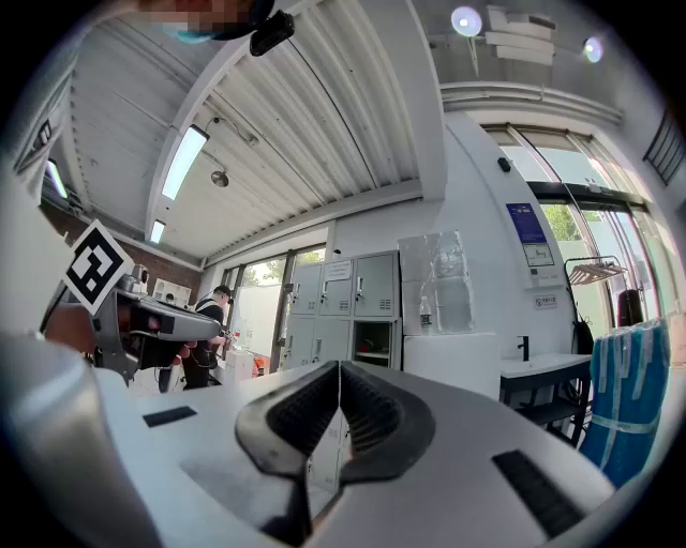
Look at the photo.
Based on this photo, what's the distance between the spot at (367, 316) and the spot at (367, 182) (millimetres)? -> 1544 mm
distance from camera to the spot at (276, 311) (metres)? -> 2.393 m
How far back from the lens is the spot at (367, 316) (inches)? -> 39.6 in
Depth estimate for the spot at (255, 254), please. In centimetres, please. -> 286.0 cm
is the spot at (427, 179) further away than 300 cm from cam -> no
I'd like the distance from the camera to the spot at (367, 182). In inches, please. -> 67.5 in
